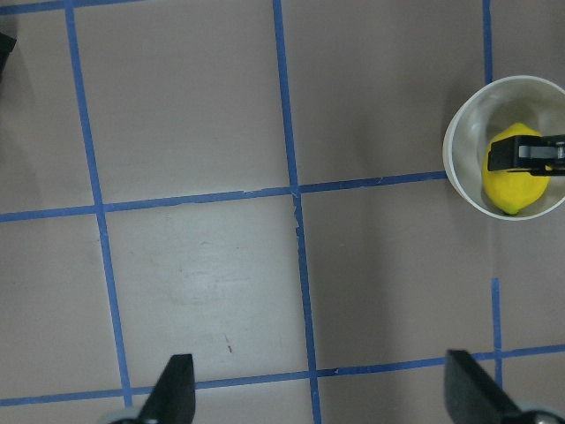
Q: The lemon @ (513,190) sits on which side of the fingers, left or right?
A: Right.
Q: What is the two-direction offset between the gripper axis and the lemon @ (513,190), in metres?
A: 0.230 metres to the right, then 0.051 metres up.
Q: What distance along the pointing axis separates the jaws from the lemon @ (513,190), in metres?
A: 0.288 metres.
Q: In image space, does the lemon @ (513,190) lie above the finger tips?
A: Yes.
